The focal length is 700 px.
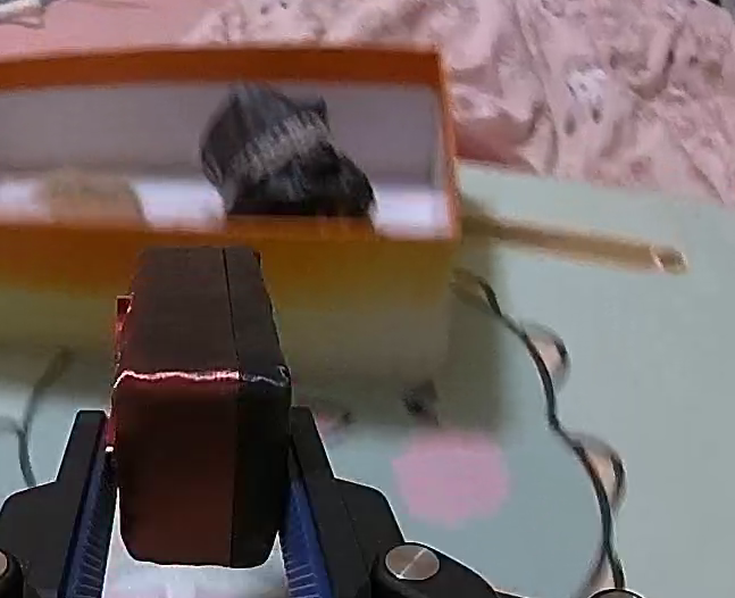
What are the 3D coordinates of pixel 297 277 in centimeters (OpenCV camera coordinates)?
(-2.1, -0.6, 20.8)

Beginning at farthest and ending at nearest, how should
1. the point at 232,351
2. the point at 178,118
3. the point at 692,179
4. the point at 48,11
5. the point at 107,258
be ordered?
the point at 48,11 > the point at 692,179 > the point at 178,118 > the point at 107,258 > the point at 232,351

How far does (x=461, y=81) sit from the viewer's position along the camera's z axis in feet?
2.010

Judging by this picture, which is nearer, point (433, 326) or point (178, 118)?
point (433, 326)

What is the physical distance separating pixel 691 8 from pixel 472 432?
960mm

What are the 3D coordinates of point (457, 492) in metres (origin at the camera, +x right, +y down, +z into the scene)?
(0.030, 0.060, 0.214)

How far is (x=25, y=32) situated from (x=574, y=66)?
101.8cm

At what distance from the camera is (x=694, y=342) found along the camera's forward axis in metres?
0.259

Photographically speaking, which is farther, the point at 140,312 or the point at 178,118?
the point at 178,118

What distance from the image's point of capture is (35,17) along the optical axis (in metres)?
1.194

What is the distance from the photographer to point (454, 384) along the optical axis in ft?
0.805

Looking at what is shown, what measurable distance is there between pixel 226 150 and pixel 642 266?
0.592 ft

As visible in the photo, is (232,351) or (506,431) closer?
(232,351)

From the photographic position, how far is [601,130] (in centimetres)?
61.1

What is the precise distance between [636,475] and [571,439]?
1.03 inches

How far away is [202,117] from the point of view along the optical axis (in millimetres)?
308

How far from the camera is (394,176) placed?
0.325m

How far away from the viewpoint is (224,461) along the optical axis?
0.101m

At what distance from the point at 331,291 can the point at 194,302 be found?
9.5cm

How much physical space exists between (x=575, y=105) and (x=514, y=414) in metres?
0.467

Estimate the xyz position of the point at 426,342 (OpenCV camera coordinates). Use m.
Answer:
(0.019, 0.014, 0.228)

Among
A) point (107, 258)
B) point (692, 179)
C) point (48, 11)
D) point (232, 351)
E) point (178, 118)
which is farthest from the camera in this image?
point (48, 11)

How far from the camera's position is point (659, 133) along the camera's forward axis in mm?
612
